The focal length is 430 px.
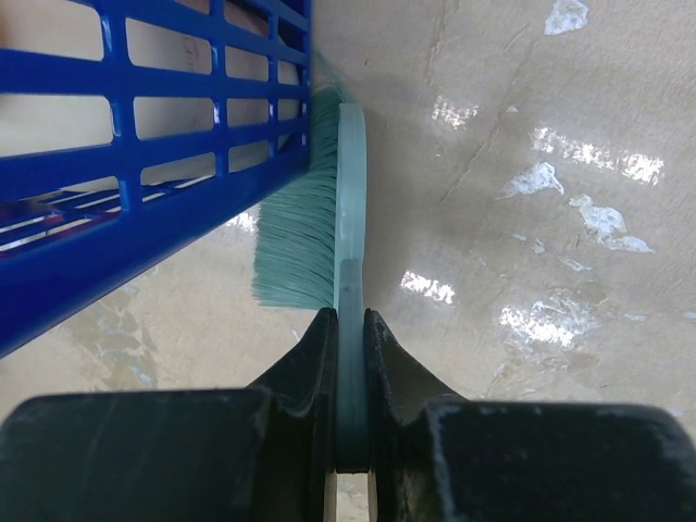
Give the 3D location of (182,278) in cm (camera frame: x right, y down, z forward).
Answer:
(-11.4, 0.7, 27.9)

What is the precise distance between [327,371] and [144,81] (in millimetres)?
77

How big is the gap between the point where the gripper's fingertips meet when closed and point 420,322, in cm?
9.8

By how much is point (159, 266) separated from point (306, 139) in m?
0.14

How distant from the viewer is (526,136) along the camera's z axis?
19.7 centimetres

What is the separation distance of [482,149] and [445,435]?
193 mm

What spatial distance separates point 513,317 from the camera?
22.3 centimetres

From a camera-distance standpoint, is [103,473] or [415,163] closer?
[103,473]

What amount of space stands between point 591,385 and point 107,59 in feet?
0.80

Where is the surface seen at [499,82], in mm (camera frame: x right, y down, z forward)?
(65, -85, 194)

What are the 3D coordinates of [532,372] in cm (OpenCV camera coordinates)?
(9.5, 5.6, 22.9)

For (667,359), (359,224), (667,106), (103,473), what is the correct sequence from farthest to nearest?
1. (667,359)
2. (667,106)
3. (359,224)
4. (103,473)

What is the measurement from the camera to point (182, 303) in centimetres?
28.6

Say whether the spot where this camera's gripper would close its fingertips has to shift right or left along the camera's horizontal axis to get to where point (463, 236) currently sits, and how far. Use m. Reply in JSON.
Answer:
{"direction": "right", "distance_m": 0.056}

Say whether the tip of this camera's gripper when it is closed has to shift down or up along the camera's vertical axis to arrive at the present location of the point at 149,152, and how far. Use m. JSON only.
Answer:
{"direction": "up", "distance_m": 0.045}

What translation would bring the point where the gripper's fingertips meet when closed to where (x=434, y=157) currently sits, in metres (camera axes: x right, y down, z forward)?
(0.040, -0.073, 0.062)

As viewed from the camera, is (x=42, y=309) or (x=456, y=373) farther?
(x=456, y=373)

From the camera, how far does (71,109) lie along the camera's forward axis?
113 millimetres

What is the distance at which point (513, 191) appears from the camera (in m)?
0.21

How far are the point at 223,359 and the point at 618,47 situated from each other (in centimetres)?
27.7

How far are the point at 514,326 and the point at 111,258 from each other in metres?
0.19

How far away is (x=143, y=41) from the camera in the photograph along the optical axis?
0.10m

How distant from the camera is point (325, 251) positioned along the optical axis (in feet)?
0.78

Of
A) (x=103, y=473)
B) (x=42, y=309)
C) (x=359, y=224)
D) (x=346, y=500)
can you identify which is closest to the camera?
(x=103, y=473)

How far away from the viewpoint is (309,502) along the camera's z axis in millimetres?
62

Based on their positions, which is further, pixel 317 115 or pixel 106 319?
pixel 106 319

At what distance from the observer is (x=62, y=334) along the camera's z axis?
329 mm
